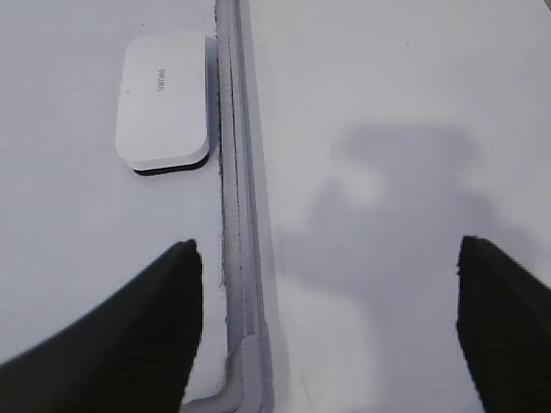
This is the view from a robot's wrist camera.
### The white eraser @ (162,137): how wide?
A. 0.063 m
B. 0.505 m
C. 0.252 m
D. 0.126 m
A.

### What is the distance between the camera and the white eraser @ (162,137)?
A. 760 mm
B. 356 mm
B.

